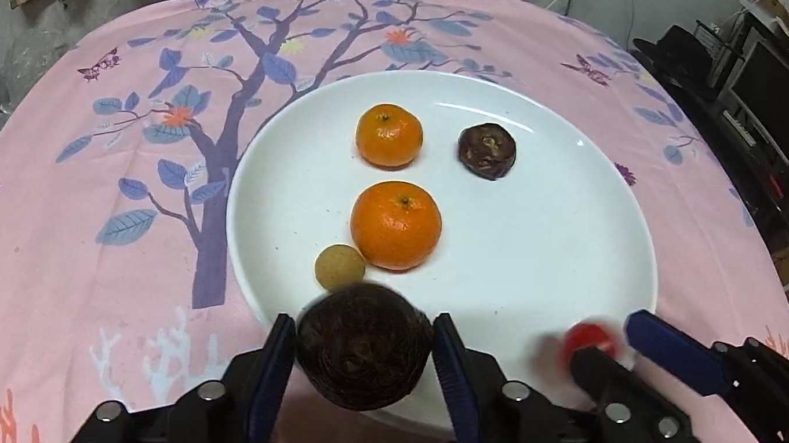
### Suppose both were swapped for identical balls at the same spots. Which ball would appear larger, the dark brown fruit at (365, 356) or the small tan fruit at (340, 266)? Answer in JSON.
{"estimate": "the dark brown fruit"}

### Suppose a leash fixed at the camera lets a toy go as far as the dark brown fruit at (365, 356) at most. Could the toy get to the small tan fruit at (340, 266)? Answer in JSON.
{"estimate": "no"}

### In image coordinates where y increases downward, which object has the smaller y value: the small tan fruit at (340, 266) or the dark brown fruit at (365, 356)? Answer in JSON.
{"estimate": "the small tan fruit"}

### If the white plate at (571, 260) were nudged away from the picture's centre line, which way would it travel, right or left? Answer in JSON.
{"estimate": "right"}

